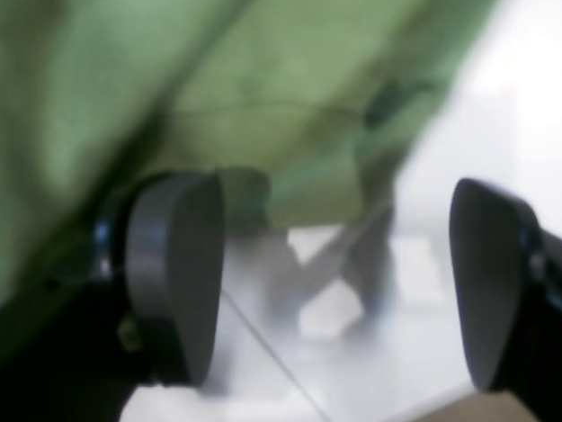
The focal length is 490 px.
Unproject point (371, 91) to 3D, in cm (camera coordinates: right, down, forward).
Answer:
(2.3, -2.9, 12.2)

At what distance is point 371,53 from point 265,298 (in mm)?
72

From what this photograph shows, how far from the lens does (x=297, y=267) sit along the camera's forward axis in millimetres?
139

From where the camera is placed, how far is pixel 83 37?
122mm

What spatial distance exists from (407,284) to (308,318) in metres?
0.03

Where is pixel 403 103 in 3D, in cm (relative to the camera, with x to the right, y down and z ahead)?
(3.1, -2.6, 12.3)

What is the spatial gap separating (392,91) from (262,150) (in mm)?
36

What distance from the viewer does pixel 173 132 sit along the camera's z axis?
12.1cm

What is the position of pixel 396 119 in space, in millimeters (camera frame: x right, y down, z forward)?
(30, -23, 124)

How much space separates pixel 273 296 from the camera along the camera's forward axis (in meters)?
0.14

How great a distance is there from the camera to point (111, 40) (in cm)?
12.2

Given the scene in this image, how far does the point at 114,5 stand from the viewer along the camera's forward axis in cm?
11.9

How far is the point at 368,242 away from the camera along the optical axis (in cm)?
13.5

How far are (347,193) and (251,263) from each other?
34 millimetres

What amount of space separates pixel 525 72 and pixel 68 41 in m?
0.11

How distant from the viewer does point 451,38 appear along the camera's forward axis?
4.61 inches

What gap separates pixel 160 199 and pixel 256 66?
5.2cm

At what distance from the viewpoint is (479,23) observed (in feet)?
0.38
